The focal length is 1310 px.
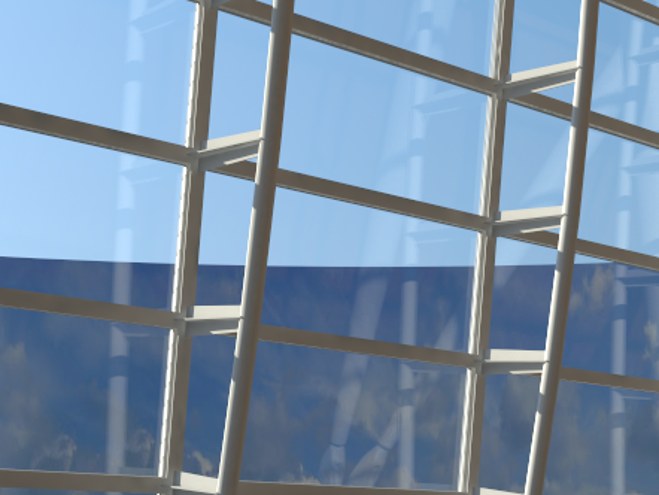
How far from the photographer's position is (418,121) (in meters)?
10.4

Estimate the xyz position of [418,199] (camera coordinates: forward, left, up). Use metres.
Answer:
(10.38, -0.69, 0.37)

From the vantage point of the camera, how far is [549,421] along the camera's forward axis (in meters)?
9.81

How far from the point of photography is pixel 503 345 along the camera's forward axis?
10.8 m

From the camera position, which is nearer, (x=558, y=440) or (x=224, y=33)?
(x=224, y=33)

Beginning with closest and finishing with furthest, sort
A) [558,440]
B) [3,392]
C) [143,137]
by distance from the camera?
[3,392]
[143,137]
[558,440]

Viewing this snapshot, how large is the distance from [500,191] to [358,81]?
1.55m

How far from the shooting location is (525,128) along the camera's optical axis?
11.1m

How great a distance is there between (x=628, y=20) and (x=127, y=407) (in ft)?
19.5

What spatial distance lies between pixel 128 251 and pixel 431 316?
262 cm

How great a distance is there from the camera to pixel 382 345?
9.97 m

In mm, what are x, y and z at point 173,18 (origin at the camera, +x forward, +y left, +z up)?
(9252, 1027, 1507)

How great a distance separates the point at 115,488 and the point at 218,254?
1.78m

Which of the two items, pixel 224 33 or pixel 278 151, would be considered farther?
pixel 224 33

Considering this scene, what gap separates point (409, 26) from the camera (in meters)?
10.4

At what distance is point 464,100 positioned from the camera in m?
10.7

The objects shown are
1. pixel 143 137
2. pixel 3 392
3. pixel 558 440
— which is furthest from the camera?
pixel 558 440

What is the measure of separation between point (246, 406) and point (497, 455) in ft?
10.2

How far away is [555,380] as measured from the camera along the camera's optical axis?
983 centimetres

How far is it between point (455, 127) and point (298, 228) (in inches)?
68.9

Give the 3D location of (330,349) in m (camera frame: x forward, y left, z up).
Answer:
(9.78, 0.00, -0.76)

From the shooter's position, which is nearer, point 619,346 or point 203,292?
point 203,292

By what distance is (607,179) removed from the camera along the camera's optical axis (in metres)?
11.7
